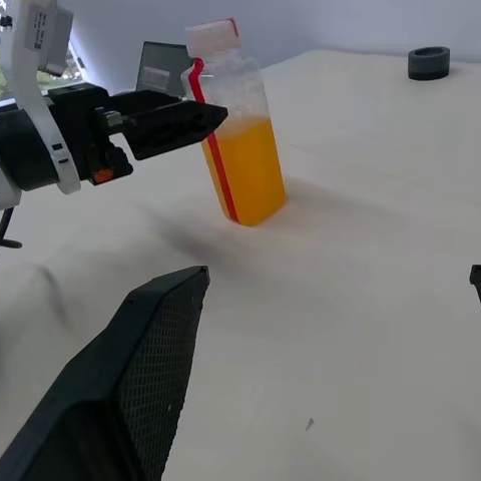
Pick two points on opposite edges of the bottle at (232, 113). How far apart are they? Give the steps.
Physical size ≈ 16.0 cm
Endpoints: (205, 24), (265, 219)
Size in the image = √((265 - 205)² + (219 - 24)²) = 204 px
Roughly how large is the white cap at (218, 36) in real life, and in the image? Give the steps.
Physical size ≈ 4.0 cm
Endpoints: (186, 44), (237, 32)
Size in the image = √((237 - 186)² + (44 - 32)²) = 52 px
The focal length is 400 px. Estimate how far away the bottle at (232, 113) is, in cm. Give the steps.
Distance from the camera = focal length · physical size / size in the image = 400 · 16.0 / 204 = 31.4 cm
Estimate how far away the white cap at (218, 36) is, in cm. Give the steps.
Distance from the camera = focal length · physical size / size in the image = 400 · 4.0 / 52 = 30.8 cm
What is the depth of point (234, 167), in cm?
32.6
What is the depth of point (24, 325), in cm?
29.3
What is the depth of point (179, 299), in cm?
8.2
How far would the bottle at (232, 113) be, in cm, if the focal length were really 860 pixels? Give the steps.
Distance from the camera = focal length · physical size / size in the image = 860 · 16.0 / 204 = 67.5 cm
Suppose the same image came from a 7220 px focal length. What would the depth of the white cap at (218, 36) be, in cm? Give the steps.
Distance from the camera = focal length · physical size / size in the image = 7220 · 4.0 / 52 = 555.4 cm
